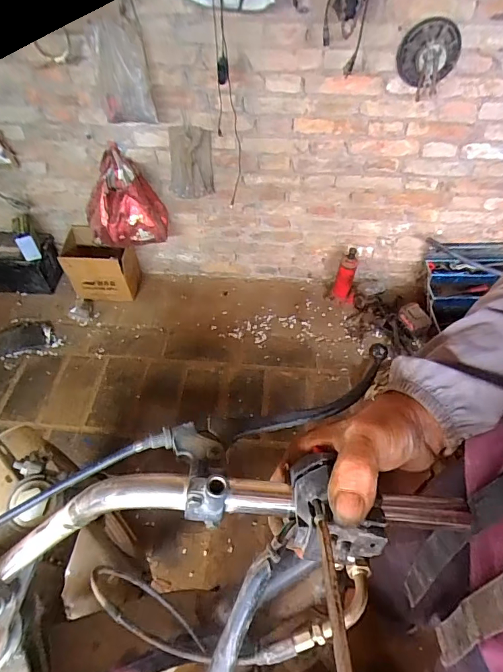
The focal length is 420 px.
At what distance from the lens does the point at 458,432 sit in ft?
1.004

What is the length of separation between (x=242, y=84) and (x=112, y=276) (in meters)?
0.898

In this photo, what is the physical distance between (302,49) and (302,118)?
0.205 m

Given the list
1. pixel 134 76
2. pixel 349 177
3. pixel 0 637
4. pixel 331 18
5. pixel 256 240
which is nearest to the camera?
pixel 0 637

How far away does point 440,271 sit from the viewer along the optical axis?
1789 mm

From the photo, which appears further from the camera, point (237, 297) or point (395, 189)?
point (237, 297)

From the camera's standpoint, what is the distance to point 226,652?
0.783 feet

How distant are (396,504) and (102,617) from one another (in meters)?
0.404

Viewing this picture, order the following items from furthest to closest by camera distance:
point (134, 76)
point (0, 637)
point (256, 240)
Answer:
point (256, 240) > point (134, 76) > point (0, 637)

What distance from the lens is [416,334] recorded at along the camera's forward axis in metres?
1.751

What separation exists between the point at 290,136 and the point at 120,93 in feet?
1.893

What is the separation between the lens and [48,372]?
5.469ft

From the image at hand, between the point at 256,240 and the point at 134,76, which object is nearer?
the point at 134,76

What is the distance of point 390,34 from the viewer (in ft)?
4.240

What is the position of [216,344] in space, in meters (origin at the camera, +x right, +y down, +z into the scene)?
(-0.144, 0.035, 1.732)

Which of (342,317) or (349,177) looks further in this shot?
(342,317)

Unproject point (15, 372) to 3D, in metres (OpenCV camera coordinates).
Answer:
(-0.956, 0.148, 1.679)

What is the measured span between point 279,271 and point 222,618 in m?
1.592

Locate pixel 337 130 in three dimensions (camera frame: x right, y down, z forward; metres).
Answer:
(0.306, -0.728, 1.472)

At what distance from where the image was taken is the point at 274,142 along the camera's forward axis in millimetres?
1480

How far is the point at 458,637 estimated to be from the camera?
376 mm

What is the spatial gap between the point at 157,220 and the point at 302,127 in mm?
634

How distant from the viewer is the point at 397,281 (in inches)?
77.70
